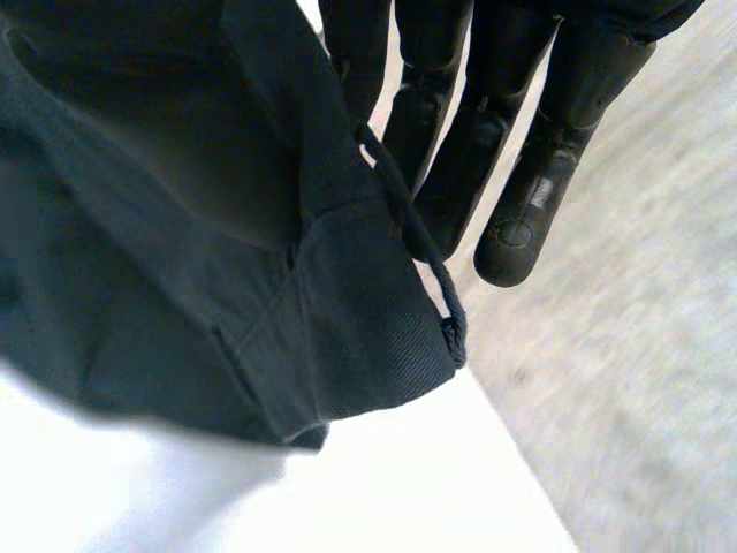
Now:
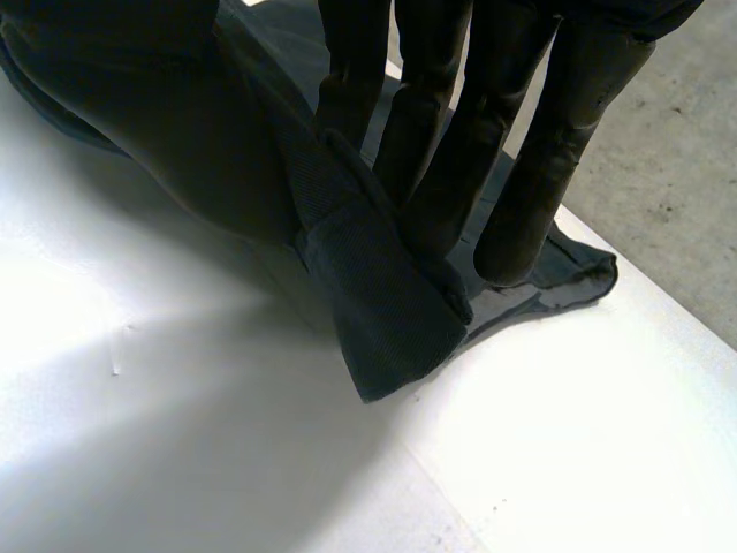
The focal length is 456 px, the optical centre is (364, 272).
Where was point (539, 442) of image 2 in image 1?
out of view
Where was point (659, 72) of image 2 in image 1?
[535, 267]
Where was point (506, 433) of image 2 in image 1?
out of view
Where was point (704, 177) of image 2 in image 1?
[549, 360]
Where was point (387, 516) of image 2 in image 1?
out of view
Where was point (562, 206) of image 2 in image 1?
hidden
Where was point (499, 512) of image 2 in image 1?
out of view
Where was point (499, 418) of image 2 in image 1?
out of view
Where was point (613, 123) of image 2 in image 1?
[497, 294]
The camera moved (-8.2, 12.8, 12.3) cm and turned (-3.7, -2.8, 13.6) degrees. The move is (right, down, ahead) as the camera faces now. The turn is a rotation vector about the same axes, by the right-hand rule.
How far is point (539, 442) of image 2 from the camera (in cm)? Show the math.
Match in image 1: out of view, so can't triangulate
Estimated depth ≈ 21.0 cm
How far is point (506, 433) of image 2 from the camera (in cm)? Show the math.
Match in image 1: out of view, so can't triangulate
Estimated depth ≈ 20.4 cm
